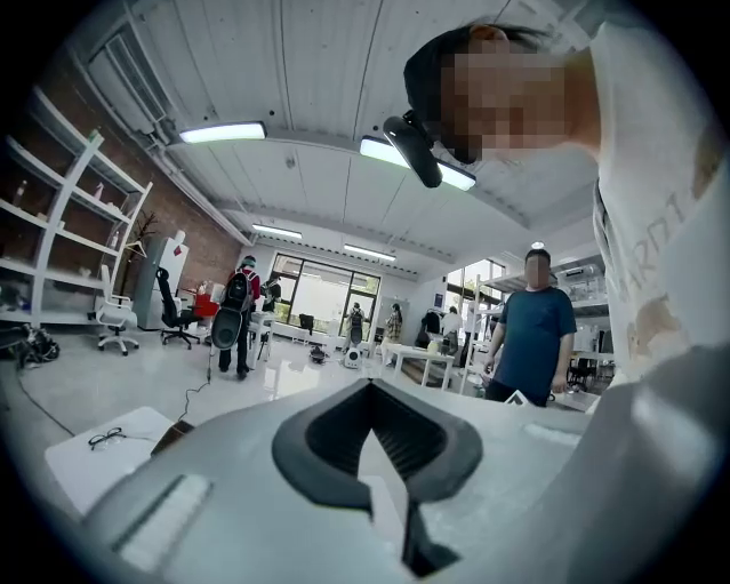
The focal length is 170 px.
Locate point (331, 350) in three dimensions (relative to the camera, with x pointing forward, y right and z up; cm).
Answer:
(420.5, -83.9, -147.4)

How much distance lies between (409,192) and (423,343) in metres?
4.196

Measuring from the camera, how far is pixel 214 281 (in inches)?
150.02

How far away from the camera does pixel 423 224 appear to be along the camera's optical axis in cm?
293.0

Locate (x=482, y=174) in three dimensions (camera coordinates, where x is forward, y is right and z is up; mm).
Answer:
(1565, 1373, 1391)

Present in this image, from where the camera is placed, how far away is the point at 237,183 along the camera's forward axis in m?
2.477

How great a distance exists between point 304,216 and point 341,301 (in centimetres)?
277.5

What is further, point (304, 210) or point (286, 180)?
point (304, 210)

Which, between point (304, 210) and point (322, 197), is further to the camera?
point (304, 210)

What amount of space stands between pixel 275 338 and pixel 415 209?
4.470 metres

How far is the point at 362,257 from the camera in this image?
5266mm

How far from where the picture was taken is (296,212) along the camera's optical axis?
3.317 metres

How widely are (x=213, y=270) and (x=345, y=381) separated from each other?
169.83 inches

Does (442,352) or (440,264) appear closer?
(442,352)

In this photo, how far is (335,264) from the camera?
17.777ft

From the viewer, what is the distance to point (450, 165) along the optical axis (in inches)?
51.84

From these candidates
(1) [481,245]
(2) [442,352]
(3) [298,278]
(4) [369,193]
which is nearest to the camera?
(2) [442,352]

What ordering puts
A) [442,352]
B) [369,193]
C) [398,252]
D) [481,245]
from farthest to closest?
[398,252] → [481,245] → [369,193] → [442,352]

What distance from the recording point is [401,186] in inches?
85.78

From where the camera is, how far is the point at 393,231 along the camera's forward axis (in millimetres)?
3392

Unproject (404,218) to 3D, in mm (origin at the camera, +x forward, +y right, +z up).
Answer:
(2910, 709, 1308)

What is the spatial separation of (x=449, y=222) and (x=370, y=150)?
1918 millimetres

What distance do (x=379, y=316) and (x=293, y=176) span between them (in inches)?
153.45
